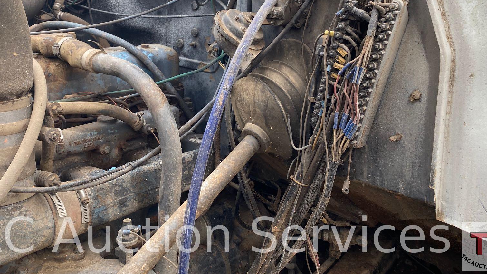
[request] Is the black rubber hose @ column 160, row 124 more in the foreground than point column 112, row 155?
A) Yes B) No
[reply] A
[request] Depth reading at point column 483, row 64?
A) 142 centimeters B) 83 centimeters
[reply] A
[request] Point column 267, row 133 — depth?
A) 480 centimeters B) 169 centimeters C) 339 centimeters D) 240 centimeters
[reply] B
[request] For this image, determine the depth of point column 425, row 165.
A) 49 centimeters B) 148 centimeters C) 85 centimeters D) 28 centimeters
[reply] B
